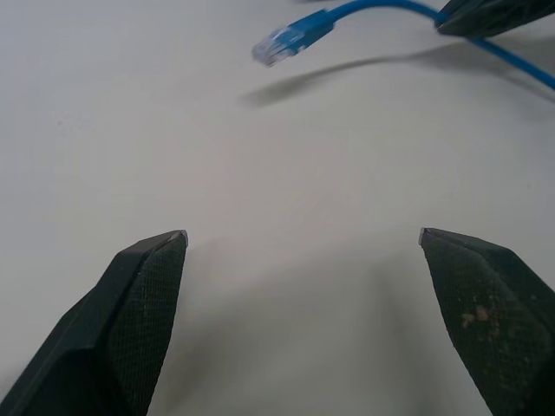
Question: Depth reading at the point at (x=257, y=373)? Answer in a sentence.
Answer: The depth of the point at (x=257, y=373) is 4.0 inches.

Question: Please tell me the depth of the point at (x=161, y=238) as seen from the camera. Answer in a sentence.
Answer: The distance between the lens and the point at (x=161, y=238) is 3.6 inches.

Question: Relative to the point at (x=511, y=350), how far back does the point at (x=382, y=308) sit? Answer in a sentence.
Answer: The depth of the point at (x=382, y=308) exceeds that of the point at (x=511, y=350) by 2.1 inches.

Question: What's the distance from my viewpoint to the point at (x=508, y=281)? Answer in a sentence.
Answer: The estimated depth of the point at (x=508, y=281) from the camera is 2.6 inches.

